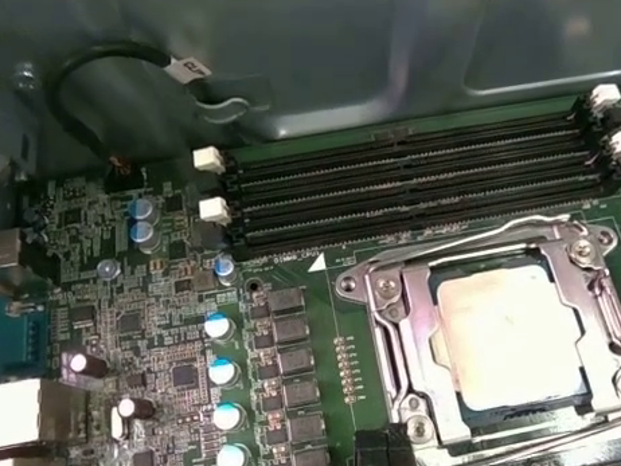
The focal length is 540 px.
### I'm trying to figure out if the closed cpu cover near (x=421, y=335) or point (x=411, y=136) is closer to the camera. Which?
The closed cpu cover near (x=421, y=335)

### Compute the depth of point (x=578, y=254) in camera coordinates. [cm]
Around 17.7 cm

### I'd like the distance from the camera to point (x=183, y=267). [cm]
Around 19.1 cm

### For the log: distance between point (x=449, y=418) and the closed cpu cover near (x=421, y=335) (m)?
Around 0.027 m

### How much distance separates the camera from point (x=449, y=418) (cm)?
Around 16.0 cm

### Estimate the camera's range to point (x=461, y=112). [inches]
Around 8.2 in

